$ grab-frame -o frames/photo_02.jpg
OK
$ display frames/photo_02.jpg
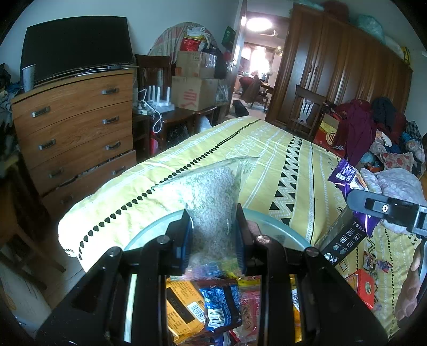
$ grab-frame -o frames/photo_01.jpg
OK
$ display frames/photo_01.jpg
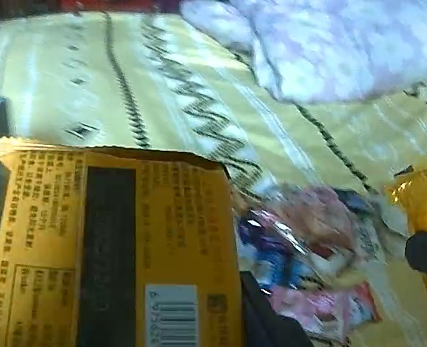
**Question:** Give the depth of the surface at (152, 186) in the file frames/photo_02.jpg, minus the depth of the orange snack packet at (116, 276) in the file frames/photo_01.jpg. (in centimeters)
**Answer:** 34.2

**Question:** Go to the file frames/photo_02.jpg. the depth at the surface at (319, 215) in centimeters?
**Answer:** 48.5

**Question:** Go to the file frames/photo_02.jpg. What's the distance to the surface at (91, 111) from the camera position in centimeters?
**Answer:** 66.8

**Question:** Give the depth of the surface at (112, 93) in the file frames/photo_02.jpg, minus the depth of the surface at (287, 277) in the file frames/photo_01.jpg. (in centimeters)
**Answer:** 33.7

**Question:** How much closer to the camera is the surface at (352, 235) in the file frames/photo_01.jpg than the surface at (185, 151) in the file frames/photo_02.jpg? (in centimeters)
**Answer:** 16.1

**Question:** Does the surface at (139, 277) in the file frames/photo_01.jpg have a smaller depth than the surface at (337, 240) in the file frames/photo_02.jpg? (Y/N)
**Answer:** Y

